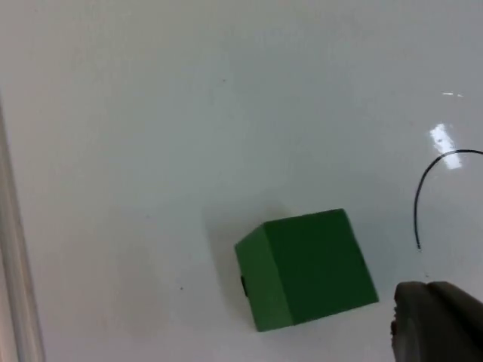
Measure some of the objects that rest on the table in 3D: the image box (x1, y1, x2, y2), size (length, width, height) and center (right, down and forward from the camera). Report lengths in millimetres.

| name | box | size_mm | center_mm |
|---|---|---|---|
| green cube block | [235, 210, 378, 331] | [49, 45, 55] | [30, 49, 244] |

